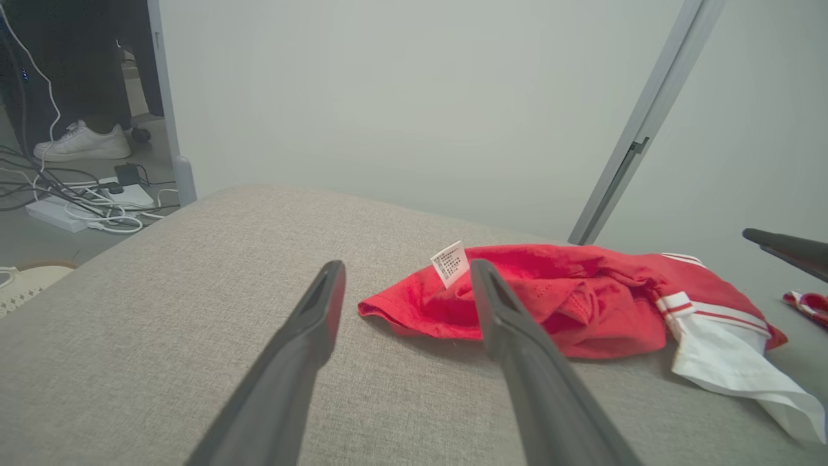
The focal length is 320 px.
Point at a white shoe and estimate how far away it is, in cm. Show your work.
Location: (81, 142)
Edges: (80, 119), (82, 159)
Span in the image = sqrt((82 - 80)^2 + (159 - 119)^2) = 40 px
Real span ≈ 15.2 cm
Depth = focal length * real span / span in the image = 320 * 15.2 / 40 = 121.6 cm
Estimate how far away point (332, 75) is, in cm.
63.9
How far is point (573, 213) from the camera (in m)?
0.72
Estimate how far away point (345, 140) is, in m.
0.70
